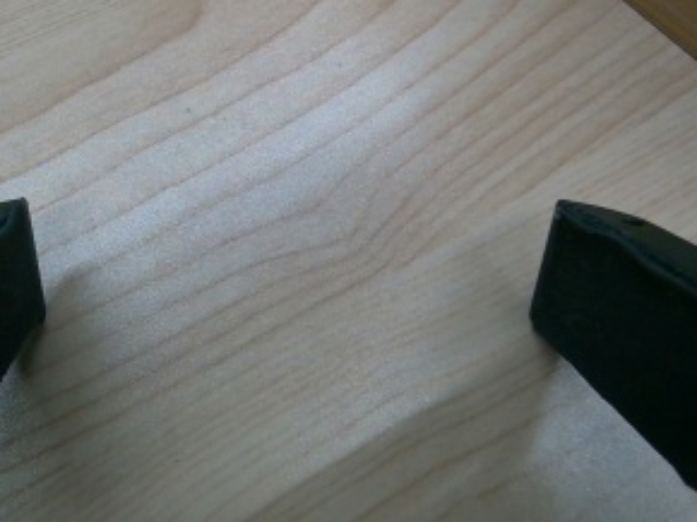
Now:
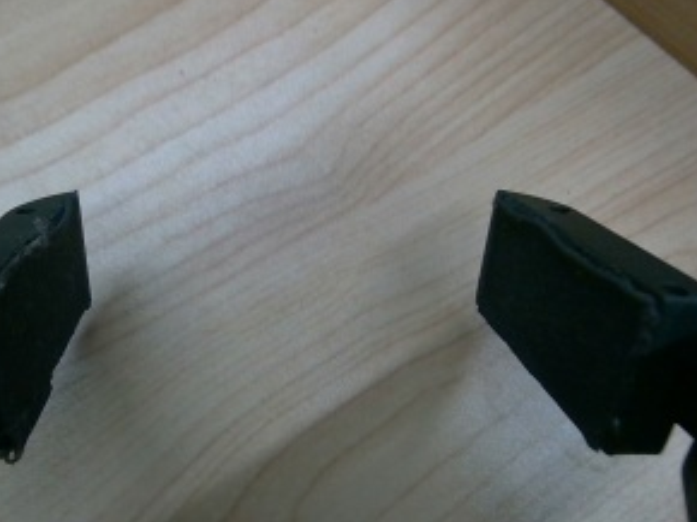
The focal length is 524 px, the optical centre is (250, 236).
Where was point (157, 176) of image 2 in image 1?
[155, 229]
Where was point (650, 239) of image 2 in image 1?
out of view
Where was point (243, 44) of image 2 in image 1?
[259, 79]
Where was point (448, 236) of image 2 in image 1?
[488, 310]
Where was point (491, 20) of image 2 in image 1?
[538, 57]
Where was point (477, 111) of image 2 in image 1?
[522, 162]
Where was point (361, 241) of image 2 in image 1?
[387, 313]
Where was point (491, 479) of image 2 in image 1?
out of view
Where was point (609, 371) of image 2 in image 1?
on the gripper
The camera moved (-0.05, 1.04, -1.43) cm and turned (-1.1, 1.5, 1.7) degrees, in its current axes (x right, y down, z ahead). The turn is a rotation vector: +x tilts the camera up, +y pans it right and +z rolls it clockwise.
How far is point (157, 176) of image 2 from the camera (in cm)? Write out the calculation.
Match in image 1: (155, 229)
Lens distortion: small
Without the rotation = (155, 229) rotated by (1.1, -1.5, -1.7) degrees = (140, 222)
Disparity in y = 222 - 176 = 46 px
Pixels from centre = 222 - 236 = -14 px
Depth = (focal length · move down - pixels from centre · move ahead) / disparity = (524 · 1.04 - (-14) · (-1.43)) / 46 = (544.96 - 20.02) / 46 = 524.94 / 46 = 11.4 cm
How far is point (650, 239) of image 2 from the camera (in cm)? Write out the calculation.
Match in image 1: out of view, so can't triangulate
Depth ≈ 11.2 cm
